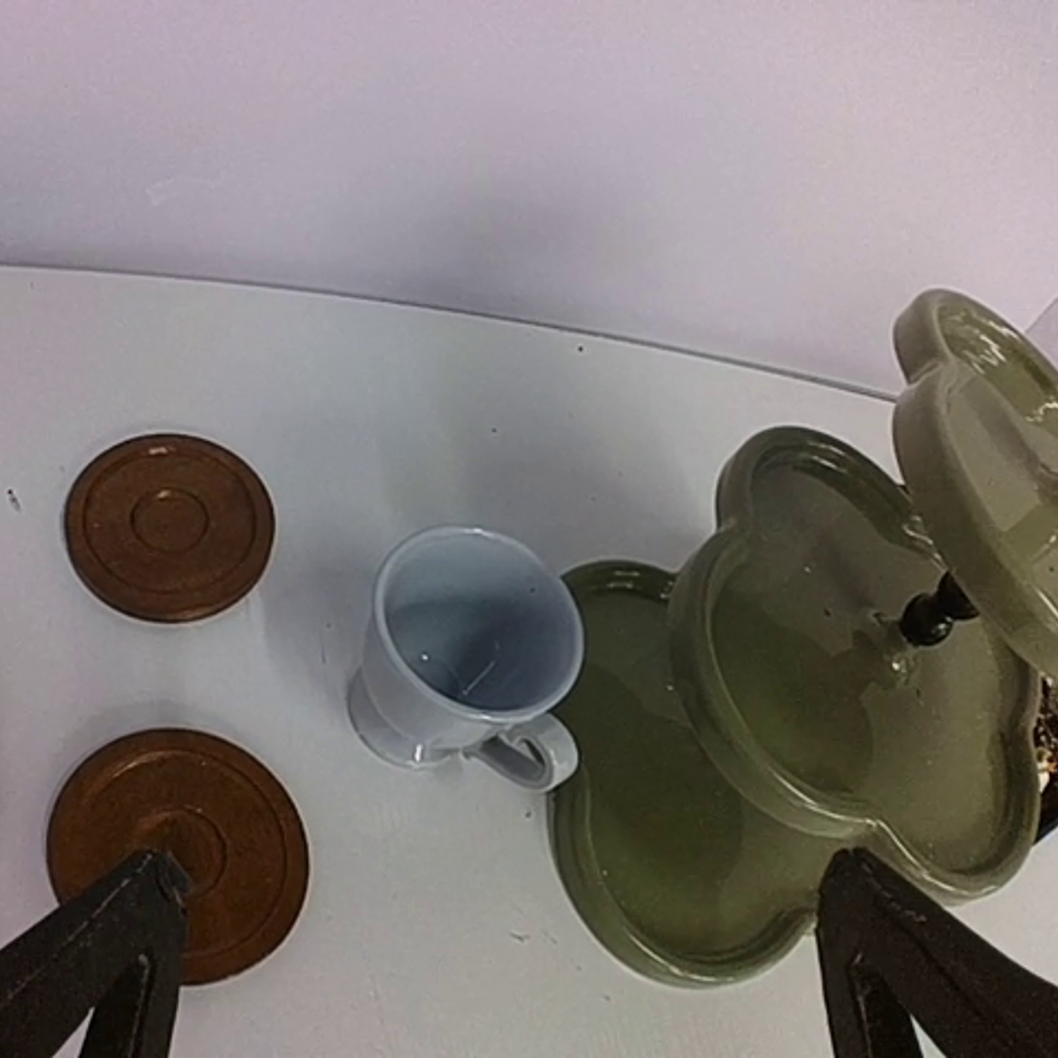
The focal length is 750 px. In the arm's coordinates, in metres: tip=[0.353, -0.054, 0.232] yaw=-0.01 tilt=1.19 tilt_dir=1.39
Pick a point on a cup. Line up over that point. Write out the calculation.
Cup: at (474, 638)
Where the gripper would land: (285, 988)
Offset right in the image ≈ 0.060 m
Offset up in the image ≈ 0.161 m
Image right, in the arm's axes = (cos(yaw), sin(yaw)) = (cos(-0.01), sin(-0.01)) = (1.000, -0.010)
Image up, in the arm's axes = (-sin(yaw), cos(yaw)) = (0.010, 1.000)
Move = offset right * image right + offset up * image up = 0.060 * (1.000, -0.010) + 0.161 * (0.010, 1.000) = (0.062, 0.160) m
Target = tip + move = (0.353, -0.054) + (0.062, 0.160) = (0.415, 0.106) m
Distance to move = sqrt(0.062^2 + 0.160^2) = 0.172 m
Lined up before moving (within 0.02 m)? 0.172 >= 0.02, so no
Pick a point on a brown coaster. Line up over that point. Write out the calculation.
Brown coaster: at (186, 794)
Where the gripper would land: (285, 988)
Offset right in the image ≈ -0.052 m
Offset up in the image ≈ 0.073 m
Image right, in the arm's axes = (cos(yaw), sin(yaw)) = (cos(-0.01), sin(-0.01)) = (1.000, -0.010)
Image up, in the arm's axes = (-sin(yaw), cos(yaw)) = (0.010, 1.000)
Move = offset right * image right + offset up * image up = -0.052 * (1.000, -0.010) + 0.073 * (0.010, 1.000) = (-0.051, 0.074) m
Target = tip + move = (0.353, -0.054) + (-0.051, 0.074) = (0.302, 0.020) m
Distance to move = sqrt((-0.051)^2 + 0.074^2) = 0.090 m
Lined up before moving (within 0.02 m)? 0.090 >= 0.02, so no
